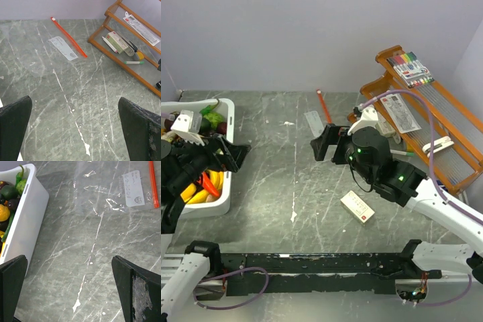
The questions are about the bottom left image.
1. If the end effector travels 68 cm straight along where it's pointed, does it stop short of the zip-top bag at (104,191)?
No
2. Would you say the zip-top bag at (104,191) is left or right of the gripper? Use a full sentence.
Relative to the gripper, the zip-top bag at (104,191) is on the right.
